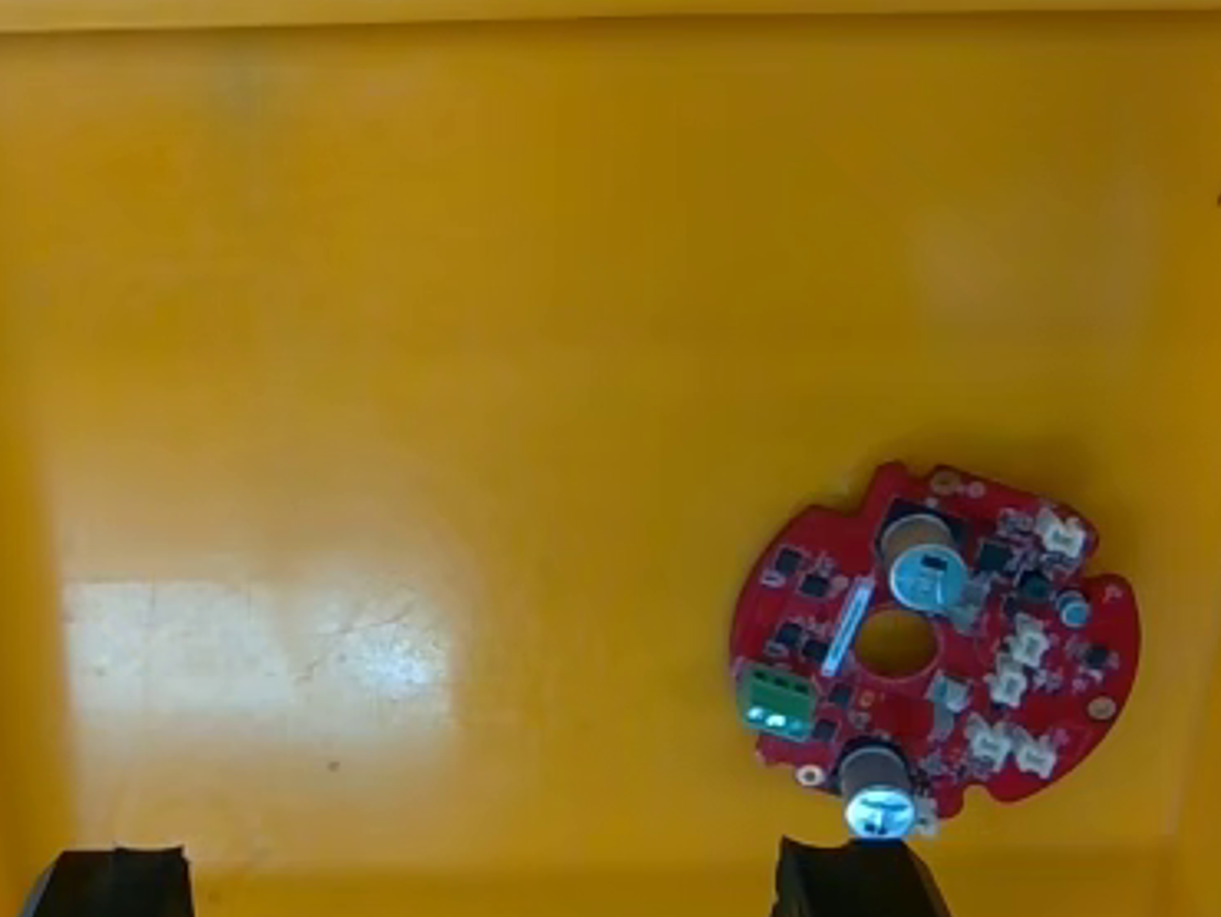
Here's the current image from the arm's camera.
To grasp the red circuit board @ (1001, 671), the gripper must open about 8.9 centimetres.
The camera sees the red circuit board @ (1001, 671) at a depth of 29.4 centimetres.
